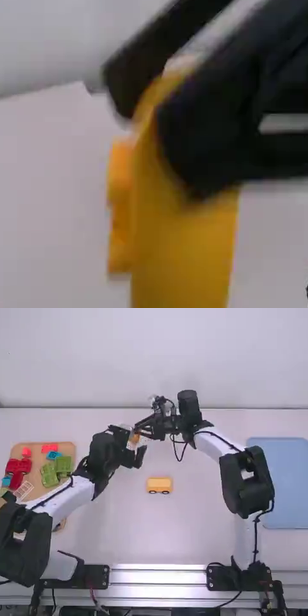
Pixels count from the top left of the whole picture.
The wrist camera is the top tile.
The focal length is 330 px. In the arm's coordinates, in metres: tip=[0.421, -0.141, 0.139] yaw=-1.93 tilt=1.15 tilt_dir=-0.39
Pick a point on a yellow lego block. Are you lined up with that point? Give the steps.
Yellow lego block: pixel (182, 286)
Going straight down, the gripper lands at: (148, 287)
Gap right in the image ~ 0.004 m
Gap up in the image ~ -0.011 m
Image right, in the arm's axes = (cos(yaw), sin(yaw)) = (cos(-1.93), sin(-1.93)) = (-0.352, -0.936)
Image up, in the arm's axes = (-sin(yaw), cos(yaw)) = (0.936, -0.352)
Move = gap right * image right + gap up * image up = 0.004 * (-0.352, -0.936) + (-0.011) * (0.936, -0.352) = (-0.012, 0.000) m
Goal = tip + move = (0.421, -0.141) + (-0.012, 0.000) = (0.409, -0.141) m
Distance to move = sqrt((-0.012)**2 + 0.000**2) = 0.012 m
Lined up (within 0.02 m)? 0.012 < 0.02, so yes
